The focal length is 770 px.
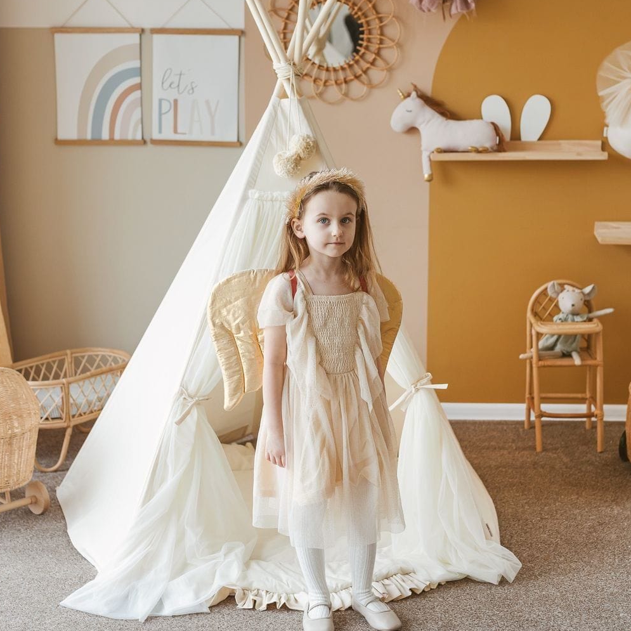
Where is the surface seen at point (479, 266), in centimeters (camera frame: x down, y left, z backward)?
(-24, -79, -374)

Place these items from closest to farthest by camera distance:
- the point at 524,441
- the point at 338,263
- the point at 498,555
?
the point at 338,263
the point at 498,555
the point at 524,441

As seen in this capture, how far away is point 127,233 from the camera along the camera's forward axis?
3.81 m

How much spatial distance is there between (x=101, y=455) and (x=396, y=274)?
168 cm

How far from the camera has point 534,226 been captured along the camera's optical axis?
3686 millimetres

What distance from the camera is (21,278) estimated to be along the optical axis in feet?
12.7

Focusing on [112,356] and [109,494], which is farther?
[112,356]

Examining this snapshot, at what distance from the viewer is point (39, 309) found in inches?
153

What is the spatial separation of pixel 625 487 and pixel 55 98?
10.0 feet

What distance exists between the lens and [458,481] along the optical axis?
2474 millimetres

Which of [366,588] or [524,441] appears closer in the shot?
[366,588]

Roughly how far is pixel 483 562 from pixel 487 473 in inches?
33.0

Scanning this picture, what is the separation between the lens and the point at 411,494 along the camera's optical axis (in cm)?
246

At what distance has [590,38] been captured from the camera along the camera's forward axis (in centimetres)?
351

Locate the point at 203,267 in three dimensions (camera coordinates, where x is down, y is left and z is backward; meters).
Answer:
(-0.16, 0.37, -2.55)

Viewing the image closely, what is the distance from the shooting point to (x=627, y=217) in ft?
11.9

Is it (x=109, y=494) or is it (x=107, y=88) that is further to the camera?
(x=107, y=88)

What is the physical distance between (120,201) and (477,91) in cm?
178

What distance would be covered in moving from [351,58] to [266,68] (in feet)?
1.31

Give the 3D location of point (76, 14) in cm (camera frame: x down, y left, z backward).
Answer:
(-141, 112, -362)

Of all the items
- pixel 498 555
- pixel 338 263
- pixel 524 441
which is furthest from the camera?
pixel 524 441

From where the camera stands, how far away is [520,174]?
144 inches

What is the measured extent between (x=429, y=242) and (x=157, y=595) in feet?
7.16
